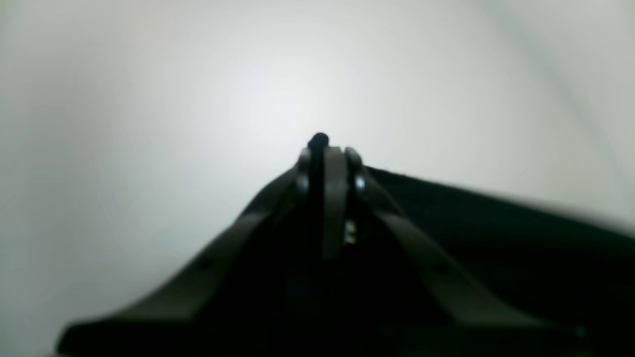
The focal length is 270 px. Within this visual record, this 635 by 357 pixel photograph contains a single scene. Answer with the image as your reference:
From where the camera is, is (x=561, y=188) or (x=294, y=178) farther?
(x=561, y=188)

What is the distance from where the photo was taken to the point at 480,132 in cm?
16.6

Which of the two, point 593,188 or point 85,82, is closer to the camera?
point 85,82

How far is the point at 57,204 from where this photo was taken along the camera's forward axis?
0.12 m

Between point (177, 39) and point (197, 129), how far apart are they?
0.155ft

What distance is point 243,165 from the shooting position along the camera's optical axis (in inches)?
5.38

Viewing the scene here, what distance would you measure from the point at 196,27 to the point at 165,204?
0.09 metres

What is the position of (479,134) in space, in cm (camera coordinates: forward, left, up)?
(16.6, -9.7, 2.9)

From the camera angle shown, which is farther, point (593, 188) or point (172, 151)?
point (593, 188)

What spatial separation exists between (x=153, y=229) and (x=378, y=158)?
0.12 meters

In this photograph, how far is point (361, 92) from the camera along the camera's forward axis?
15.3cm

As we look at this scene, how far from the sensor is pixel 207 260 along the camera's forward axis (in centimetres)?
6.3

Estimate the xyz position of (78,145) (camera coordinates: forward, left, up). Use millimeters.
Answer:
(123, 113, 17)

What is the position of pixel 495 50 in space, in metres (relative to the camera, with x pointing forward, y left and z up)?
(0.174, -0.112, 0.085)

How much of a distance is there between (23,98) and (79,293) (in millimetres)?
92

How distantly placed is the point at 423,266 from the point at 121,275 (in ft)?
0.43

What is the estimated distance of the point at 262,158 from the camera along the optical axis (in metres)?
0.14

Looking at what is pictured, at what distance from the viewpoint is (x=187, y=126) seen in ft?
0.44

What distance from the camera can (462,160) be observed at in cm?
16.1

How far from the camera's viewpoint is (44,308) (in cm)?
11.5

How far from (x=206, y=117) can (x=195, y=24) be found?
5.0 centimetres
